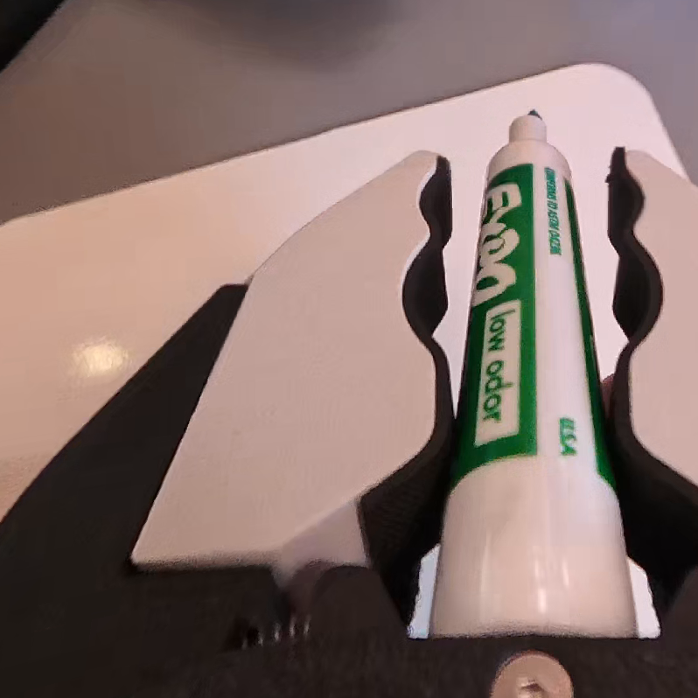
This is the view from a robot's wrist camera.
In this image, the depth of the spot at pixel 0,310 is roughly 25.0 cm.
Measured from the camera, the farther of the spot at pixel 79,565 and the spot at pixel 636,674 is the spot at pixel 79,565.
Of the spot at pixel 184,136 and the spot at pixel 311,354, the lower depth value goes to the spot at pixel 311,354.
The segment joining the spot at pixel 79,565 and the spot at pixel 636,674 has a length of 4.8 cm.
